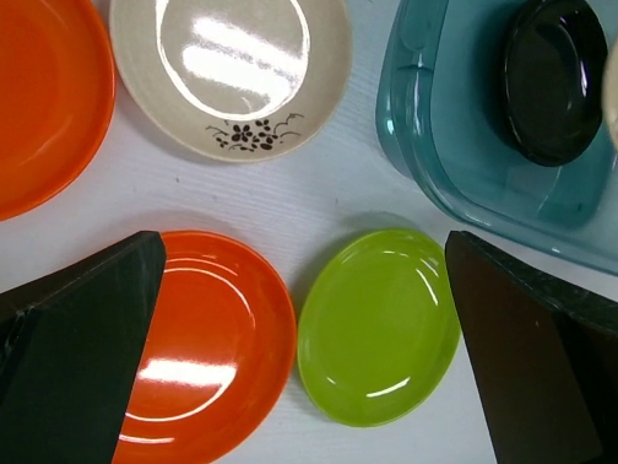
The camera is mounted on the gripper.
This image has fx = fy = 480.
> Could you tell me how far to the left or right the cream plate at pixel (232, 39) is from the fingers? Tell me briefly.
Estimate: 1.9 inches left.
> how far left-right is the orange plate at pixel (19, 59) relative to the hand
Tell me briefly.
About 5.8 inches left, I think.
> tcp to the cream plate at pixel (232, 39) along the approach axis, how far
Tell me briefly.
Looks like 6.9 inches.
> Distance of the orange plate at pixel (19, 59) from the lens? Tell me briefly.
Close to 9.6 inches.
